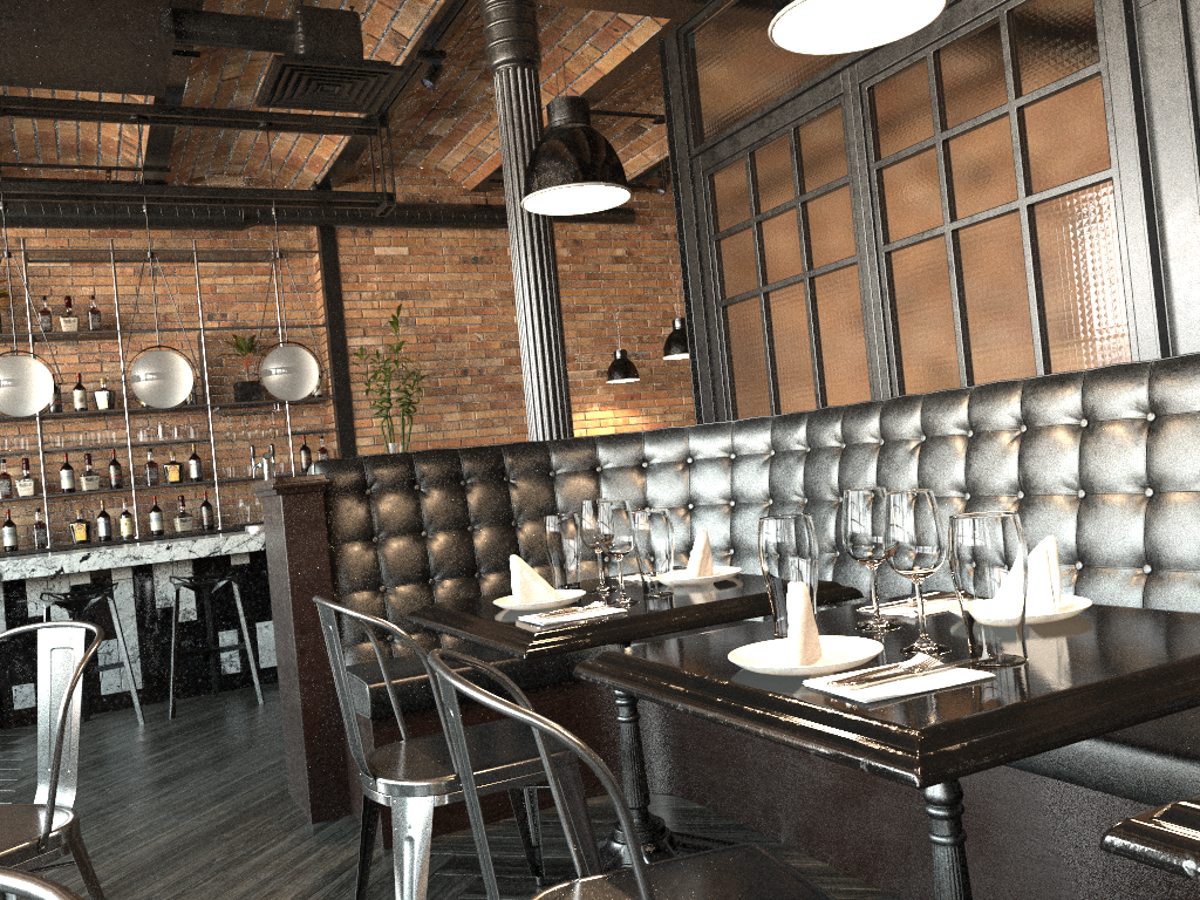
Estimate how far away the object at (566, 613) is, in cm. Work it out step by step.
Opposite edges: (521, 622), (621, 607)
Physical span ~ 23.0 cm
Span in the image = sqrt((621 - 521)**2 + (622 - 607)**2) = 101 px
Focal length ~ 1040 px
Depth = focal length * physical span / span in the image = 1040 * 23.0 / 101 = 236.8 cm
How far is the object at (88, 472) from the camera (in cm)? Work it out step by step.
Opposite edges: (89, 452), (88, 491)
Physical span ~ 27.9 cm
Span in the image = sqrt((89 - 88)**2 + (491 - 452)**2) = 39 px
Depth = focal length * physical span / span in the image = 1040 * 27.9 / 39 = 744.0 cm
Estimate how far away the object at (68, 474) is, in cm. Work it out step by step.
Opposite edges: (66, 453), (68, 492)
Physical span ~ 28.3 cm
Span in the image = sqrt((68 - 66)**2 + (492 - 453)**2) = 39 px
Depth = focal length * physical span / span in the image = 1040 * 28.3 / 39 = 754.7 cm
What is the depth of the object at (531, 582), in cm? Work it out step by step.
Opposite edges: (509, 556), (583, 595)
Physical span ~ 20.8 cm
Span in the image = sqrt((583 - 509)**2 + (595 - 556)**2) = 84 px
Depth = focal length * physical span / span in the image = 1040 * 20.8 / 84 = 257.5 cm
